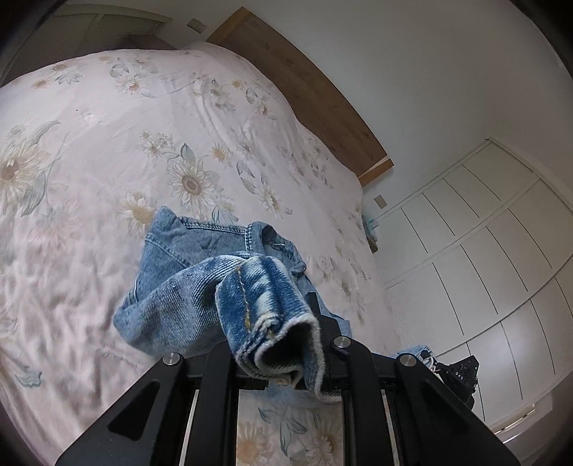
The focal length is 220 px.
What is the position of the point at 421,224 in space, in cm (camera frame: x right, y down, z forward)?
(131.4, -17.1, 188.8)

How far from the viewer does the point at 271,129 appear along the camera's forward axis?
39.66 inches

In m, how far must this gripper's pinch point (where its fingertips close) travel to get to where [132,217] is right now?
0.293

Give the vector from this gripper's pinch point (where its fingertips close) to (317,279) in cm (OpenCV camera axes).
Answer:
(8.5, 7.4, 48.6)

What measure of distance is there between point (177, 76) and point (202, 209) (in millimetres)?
698

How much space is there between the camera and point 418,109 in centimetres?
143.4

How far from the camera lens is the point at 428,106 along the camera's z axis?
4.569 ft

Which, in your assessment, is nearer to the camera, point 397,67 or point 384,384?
point 384,384

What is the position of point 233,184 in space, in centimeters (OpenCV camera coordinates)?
(-14.4, -14.9, 55.3)

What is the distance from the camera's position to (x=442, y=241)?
63.75 inches

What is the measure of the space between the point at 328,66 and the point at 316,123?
50.5 centimetres

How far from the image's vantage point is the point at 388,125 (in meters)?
1.579

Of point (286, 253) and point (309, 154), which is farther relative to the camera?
point (309, 154)

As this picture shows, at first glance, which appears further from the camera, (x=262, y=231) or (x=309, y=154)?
(x=309, y=154)

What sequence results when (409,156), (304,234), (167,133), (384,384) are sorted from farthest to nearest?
(409,156), (304,234), (167,133), (384,384)

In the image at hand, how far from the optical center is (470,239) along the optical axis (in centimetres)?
139.9

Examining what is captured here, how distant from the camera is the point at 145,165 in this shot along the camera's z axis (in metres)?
0.344

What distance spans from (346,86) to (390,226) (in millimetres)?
1468

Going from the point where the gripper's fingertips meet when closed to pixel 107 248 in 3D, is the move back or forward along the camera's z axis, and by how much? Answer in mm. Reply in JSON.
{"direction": "forward", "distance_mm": 94}

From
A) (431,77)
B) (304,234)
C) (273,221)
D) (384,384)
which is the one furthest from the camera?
(431,77)

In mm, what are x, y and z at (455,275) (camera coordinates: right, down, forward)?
(1348, 276, 1382)

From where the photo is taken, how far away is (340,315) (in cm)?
60.6

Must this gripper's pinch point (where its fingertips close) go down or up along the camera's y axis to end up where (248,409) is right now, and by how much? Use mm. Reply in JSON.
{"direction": "down", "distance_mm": 209}

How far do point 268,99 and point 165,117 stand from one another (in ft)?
2.517

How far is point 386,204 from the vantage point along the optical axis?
7.217 ft

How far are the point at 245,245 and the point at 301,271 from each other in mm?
158

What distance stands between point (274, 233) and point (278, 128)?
778 millimetres
